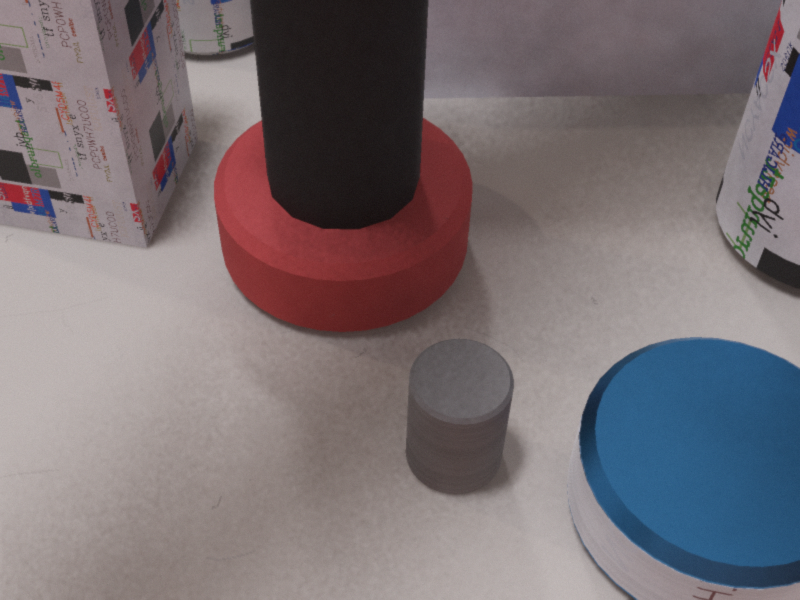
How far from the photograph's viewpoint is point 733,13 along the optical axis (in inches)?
17.54

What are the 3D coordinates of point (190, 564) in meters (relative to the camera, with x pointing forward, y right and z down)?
(0.333, -0.063, 0.079)

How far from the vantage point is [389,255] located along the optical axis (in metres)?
0.367

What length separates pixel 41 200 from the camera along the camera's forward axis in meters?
0.404

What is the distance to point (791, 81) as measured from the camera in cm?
35.4

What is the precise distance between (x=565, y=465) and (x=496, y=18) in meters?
0.186

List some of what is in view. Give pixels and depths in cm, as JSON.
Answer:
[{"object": "cylinder", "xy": [457, 415], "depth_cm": 31.8}]

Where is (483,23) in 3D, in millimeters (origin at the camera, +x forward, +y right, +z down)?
(443, 33, -110)

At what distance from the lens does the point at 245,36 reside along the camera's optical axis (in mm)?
479

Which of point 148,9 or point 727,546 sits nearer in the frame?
point 727,546

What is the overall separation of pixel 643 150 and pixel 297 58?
0.184 meters

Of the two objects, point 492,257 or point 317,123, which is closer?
point 317,123

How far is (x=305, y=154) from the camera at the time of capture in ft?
1.151

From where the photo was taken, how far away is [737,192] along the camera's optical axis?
0.401 meters

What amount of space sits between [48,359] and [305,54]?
14.3 cm

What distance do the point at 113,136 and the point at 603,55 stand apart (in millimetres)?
205

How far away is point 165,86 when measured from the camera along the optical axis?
0.404 meters

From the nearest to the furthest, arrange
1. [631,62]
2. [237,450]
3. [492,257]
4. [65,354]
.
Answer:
[237,450] < [65,354] < [492,257] < [631,62]
